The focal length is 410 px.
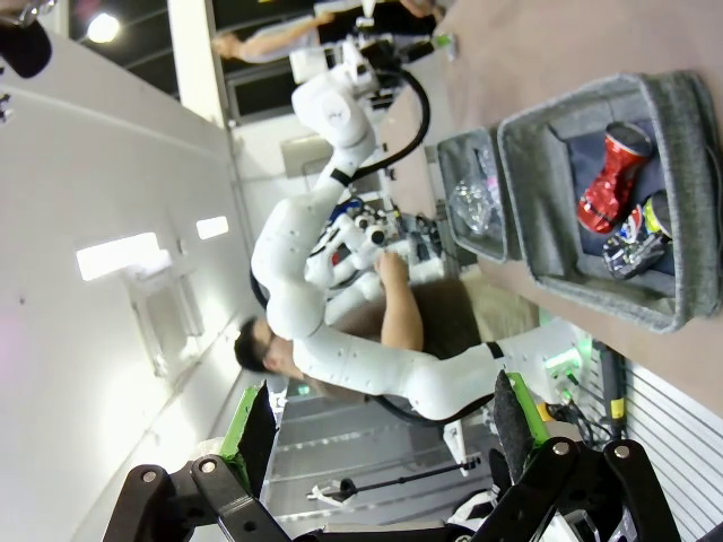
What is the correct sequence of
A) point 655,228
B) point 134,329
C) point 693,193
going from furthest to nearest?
1. point 134,329
2. point 655,228
3. point 693,193

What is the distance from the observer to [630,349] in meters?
0.436

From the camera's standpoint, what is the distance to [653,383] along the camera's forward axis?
0.563m

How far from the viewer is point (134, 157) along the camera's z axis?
9.276 ft

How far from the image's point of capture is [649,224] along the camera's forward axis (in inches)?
11.96

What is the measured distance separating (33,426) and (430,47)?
6.451 feet

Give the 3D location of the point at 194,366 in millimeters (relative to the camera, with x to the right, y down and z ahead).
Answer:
(-1322, 696, 3095)

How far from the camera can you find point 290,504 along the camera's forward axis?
10.784 feet

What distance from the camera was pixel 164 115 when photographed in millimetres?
3505

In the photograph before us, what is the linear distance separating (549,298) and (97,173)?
2.695 m

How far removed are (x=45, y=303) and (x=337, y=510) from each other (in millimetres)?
2806

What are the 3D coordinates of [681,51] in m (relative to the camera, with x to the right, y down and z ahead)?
(0.282, -0.200, 0.238)

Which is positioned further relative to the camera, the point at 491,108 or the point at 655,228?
the point at 491,108

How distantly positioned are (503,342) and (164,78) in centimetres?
619.3

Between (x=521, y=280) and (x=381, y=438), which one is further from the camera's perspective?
(x=381, y=438)

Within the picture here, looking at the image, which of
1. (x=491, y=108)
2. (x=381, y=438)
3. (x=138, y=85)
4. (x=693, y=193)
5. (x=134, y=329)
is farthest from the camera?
(x=381, y=438)

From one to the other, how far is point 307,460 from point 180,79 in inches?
212.39

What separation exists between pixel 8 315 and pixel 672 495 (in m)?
2.230

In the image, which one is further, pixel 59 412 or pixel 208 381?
pixel 208 381

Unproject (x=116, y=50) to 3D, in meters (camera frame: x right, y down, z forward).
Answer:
(-3.569, -3.377, 4.663)

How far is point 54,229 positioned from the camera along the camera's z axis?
1.757 m

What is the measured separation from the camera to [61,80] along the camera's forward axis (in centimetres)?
184.3

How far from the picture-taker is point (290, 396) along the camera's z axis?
15.858 feet
